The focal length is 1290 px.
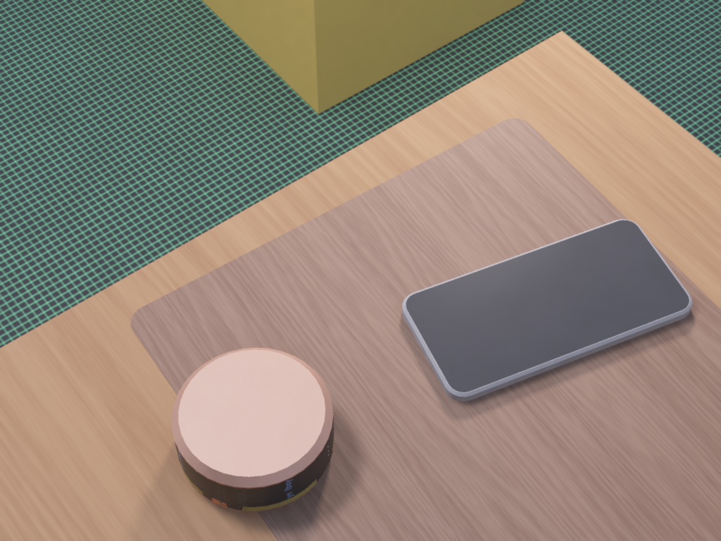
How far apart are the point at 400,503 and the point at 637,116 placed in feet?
1.066

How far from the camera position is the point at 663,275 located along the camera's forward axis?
2.502 ft

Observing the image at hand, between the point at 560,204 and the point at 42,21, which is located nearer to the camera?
the point at 560,204

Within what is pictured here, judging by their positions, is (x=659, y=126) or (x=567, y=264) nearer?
(x=567, y=264)

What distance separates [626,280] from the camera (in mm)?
761

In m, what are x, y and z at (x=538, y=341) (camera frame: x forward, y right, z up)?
(0.734, 0.101, -0.041)

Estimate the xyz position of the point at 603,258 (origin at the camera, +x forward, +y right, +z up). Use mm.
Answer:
(770, 145, 7)

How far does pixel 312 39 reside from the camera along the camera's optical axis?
1943 millimetres

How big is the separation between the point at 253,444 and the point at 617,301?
0.234 m

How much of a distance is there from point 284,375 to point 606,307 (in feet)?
0.643

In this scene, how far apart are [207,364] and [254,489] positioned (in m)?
0.077

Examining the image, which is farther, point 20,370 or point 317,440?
point 20,370

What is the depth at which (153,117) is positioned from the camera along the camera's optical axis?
206.1cm

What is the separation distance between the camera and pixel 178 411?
67.6cm

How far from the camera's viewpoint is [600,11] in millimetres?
2211

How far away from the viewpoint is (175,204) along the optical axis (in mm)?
1953

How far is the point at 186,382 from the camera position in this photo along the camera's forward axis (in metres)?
0.690
